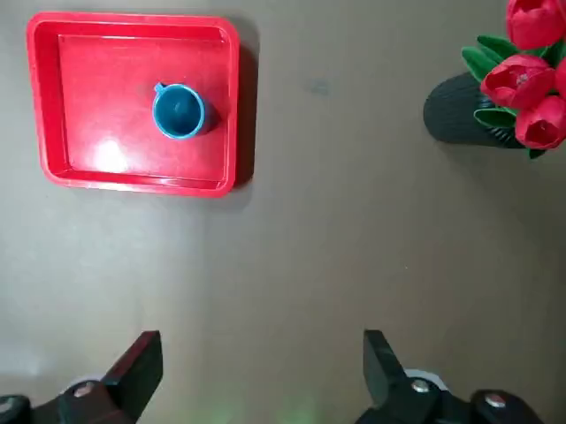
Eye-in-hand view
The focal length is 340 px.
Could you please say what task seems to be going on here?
It may be a pick-and-place task with a small blue cup and a red tray, though the photo alone doesn't confirm it.
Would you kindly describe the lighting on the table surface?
Fairly even, with some soft reflections.
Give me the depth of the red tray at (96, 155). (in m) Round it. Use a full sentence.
The camera sees the red tray at (96, 155) at a depth of 0.58 metres.
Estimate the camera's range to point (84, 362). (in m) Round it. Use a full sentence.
Point (84, 362) is at a depth of 0.68 metres.
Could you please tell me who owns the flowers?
I'm sorry, but the photo can't show who owns them.
